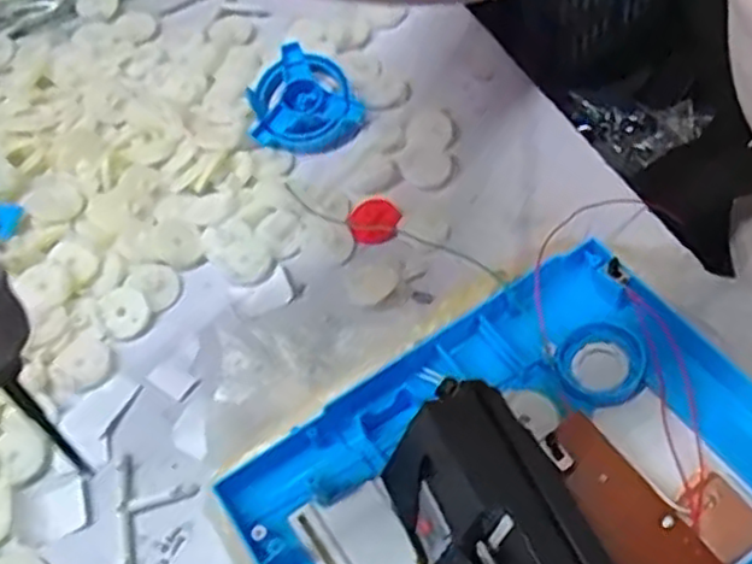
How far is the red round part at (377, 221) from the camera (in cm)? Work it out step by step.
Edge pixels: (346, 219), (402, 219)
True size ~ 2.5 cm
Apparent size = 402 - 346 = 56 px
Focal length ~ 820 px
Distance = focal length * true size / apparent size = 820 * 2.5 / 56 = 36.6 cm
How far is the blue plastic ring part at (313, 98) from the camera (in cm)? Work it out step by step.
Edge pixels: (248, 102), (363, 103)
True size ~ 5.6 cm
Apparent size = sqrt((363 - 248)**2 + (103 - 102)**2) = 115 px
Distance = focal length * true size / apparent size = 820 * 5.6 / 115 = 39.9 cm
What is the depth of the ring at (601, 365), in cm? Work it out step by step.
Edge pixels: (556, 365), (646, 365)
True size ~ 3.2 cm
Apparent size = 646 - 556 = 90 px
Distance = focal length * true size / apparent size = 820 * 3.2 / 90 = 29.2 cm
